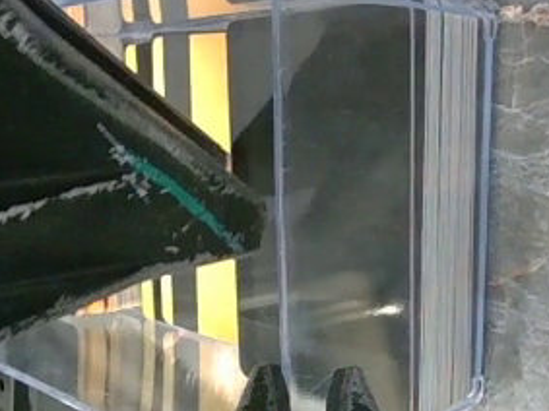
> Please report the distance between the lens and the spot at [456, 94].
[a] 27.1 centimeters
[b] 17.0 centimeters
[b]
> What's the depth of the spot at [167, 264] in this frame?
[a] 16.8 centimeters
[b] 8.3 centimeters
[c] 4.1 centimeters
[a]
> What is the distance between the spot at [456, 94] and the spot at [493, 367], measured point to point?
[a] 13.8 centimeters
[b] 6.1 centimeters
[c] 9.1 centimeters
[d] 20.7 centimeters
[b]
